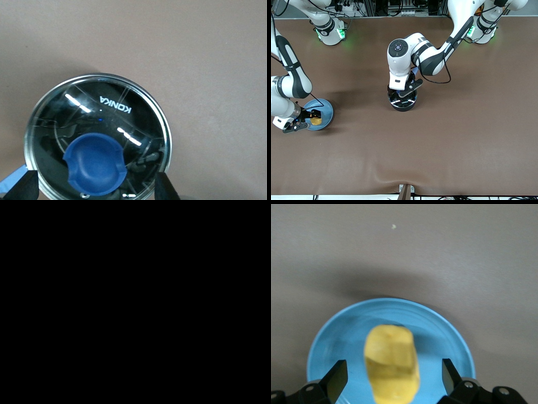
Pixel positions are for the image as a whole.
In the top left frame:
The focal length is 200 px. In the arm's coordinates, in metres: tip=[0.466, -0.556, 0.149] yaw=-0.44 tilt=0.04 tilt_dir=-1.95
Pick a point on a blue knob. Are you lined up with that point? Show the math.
Blue knob: at (96, 162)
Going straight down, the gripper lands at: (98, 171)
Offset right in the image ~ -0.003 m
Offset up in the image ~ 0.008 m
Image right, in the arm's axes = (cos(yaw), sin(yaw)) = (cos(-0.44), sin(-0.44)) = (0.905, -0.426)
Image up, in the arm's axes = (-sin(yaw), cos(yaw)) = (0.426, 0.905)
Move = offset right * image right + offset up * image up = -0.003 * (0.905, -0.426) + 0.008 * (0.426, 0.905) = (0.001, 0.009) m
Target = tip + move = (0.466, -0.556) + (0.001, 0.009) = (0.467, -0.547) m
Distance to move = sqrt(0.001**2 + 0.009**2) = 0.009 m
Lined up (within 0.02 m)? 0.009 < 0.02, so yes
